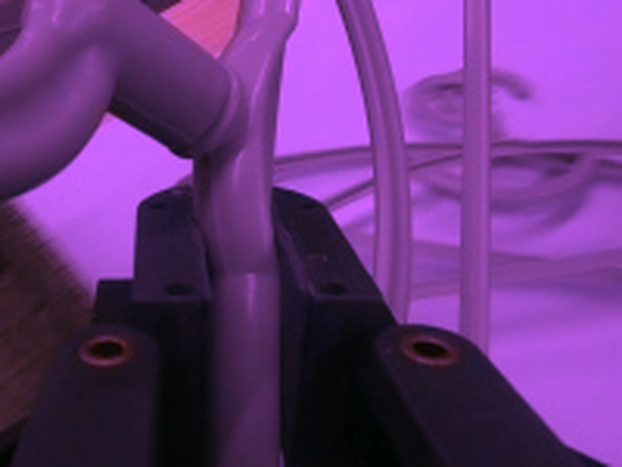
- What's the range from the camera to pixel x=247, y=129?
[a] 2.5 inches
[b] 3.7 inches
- b
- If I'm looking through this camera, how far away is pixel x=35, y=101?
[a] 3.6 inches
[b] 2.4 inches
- b
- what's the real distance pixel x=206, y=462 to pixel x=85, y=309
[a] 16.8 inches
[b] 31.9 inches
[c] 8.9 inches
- c
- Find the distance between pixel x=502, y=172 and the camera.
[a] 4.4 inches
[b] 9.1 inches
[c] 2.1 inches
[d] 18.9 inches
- d
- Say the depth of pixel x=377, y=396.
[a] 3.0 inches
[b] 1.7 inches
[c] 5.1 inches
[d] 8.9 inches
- a
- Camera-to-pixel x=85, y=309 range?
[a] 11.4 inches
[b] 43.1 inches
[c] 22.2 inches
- a
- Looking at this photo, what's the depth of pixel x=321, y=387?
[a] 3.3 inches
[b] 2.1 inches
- a
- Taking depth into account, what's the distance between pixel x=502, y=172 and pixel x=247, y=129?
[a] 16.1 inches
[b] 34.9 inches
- a
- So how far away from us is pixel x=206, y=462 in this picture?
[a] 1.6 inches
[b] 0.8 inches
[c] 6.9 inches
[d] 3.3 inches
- d
